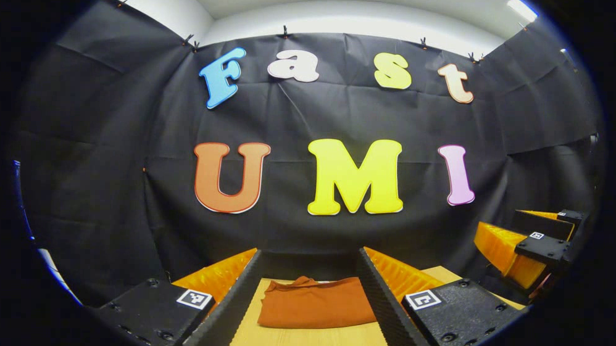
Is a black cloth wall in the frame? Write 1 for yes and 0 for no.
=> 1
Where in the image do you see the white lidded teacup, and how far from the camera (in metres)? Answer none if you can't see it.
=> none
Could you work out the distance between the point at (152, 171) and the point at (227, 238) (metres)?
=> 0.472
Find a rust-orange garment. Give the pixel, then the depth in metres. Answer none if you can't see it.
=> (317, 306), 0.508 metres
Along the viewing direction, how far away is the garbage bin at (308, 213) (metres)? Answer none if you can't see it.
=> none
